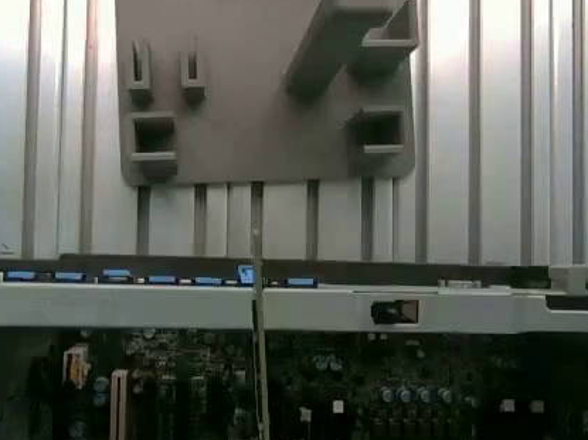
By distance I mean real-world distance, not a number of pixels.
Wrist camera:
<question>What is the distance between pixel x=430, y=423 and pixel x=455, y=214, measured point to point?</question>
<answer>about 14.9 cm</answer>
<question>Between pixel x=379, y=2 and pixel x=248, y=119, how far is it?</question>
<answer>about 14.9 cm</answer>
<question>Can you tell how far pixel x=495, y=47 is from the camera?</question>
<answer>about 43.9 cm</answer>
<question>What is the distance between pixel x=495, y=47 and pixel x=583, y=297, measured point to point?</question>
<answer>about 23.8 cm</answer>
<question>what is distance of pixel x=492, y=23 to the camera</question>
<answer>about 44.0 cm</answer>
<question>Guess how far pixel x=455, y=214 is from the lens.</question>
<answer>about 42.2 cm</answer>
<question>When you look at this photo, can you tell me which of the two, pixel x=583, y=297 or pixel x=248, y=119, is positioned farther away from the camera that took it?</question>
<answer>pixel x=248, y=119</answer>
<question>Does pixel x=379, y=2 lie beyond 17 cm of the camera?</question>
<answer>yes</answer>
